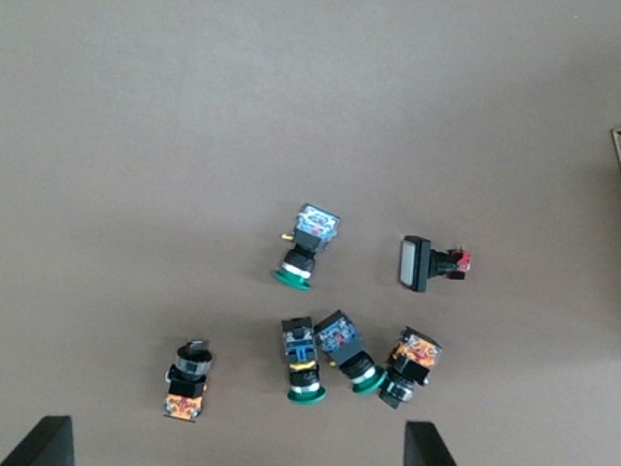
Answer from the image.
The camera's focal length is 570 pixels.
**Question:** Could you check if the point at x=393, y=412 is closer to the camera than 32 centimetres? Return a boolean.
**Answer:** False

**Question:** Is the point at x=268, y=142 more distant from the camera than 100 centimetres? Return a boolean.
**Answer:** False

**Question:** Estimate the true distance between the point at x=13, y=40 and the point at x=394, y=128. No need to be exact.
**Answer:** Around 36 centimetres.

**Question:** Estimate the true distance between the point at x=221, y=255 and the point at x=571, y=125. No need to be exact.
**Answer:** 36 centimetres or so.

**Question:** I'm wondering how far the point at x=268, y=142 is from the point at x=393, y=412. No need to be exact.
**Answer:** My estimate is 30 centimetres.

